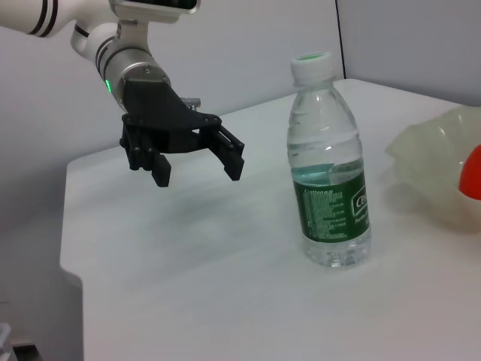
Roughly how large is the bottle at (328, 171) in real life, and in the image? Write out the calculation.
Actual size ≈ 17.9 cm
Endpoints: (309, 55), (344, 265)
Size in the image = √((344 - 309)² + (265 - 55)²) = 213 px
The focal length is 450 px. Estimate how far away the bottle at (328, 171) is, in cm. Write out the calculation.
Depth = focal length × actual size / size in the image = 450 × 17.9 / 213 = 37.8 cm
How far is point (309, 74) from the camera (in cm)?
33.5
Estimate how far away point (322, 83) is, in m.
0.340
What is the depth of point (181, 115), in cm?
39.6
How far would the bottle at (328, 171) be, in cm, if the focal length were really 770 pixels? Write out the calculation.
Depth = focal length × actual size / size in the image = 770 × 17.9 / 213 = 64.7 cm
